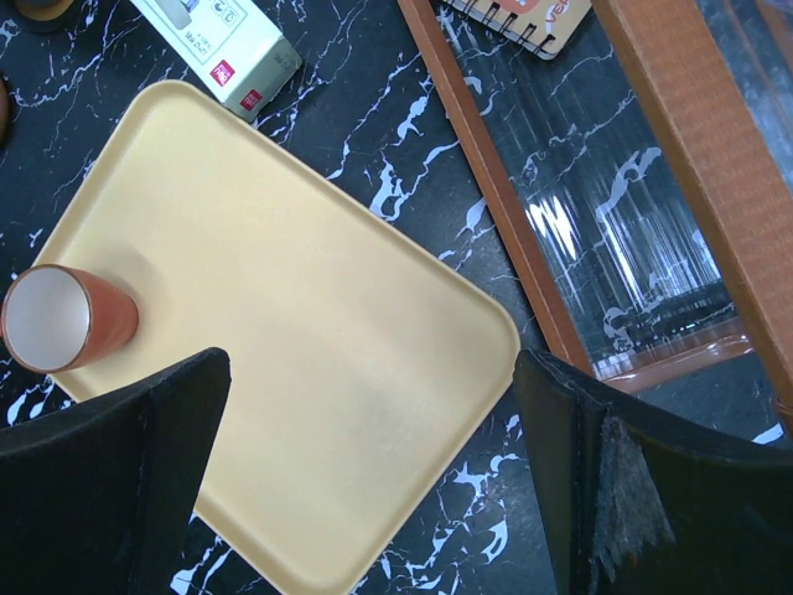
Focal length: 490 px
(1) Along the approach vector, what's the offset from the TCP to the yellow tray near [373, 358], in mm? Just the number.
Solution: 81
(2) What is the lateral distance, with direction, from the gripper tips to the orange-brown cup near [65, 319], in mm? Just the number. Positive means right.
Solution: -184
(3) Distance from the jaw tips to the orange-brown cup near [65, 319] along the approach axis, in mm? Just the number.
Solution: 93
